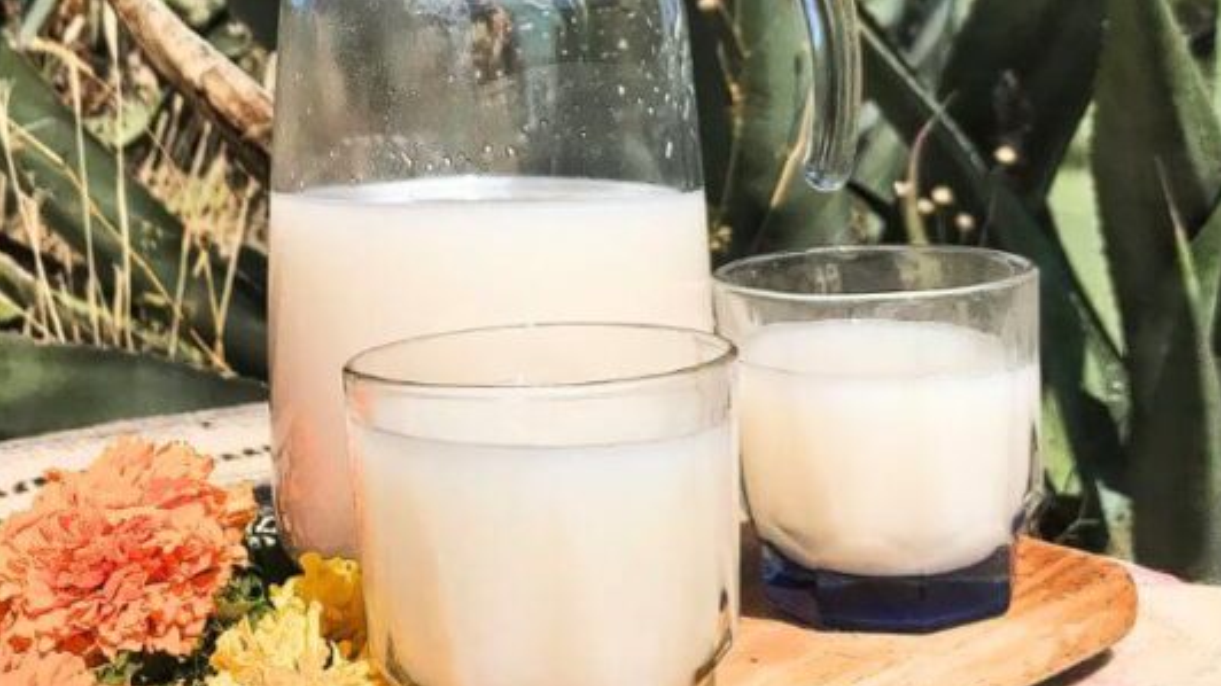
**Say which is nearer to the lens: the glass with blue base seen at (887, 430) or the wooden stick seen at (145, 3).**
The glass with blue base, I think.

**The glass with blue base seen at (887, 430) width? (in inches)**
That'd be about 2.9 in.

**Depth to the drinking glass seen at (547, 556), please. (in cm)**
Roughly 71.7 cm from the viewpoint.

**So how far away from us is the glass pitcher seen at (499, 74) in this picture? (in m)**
Estimated at 0.851 m.

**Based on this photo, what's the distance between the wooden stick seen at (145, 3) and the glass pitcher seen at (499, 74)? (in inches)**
Around 11.4 in, point to point.

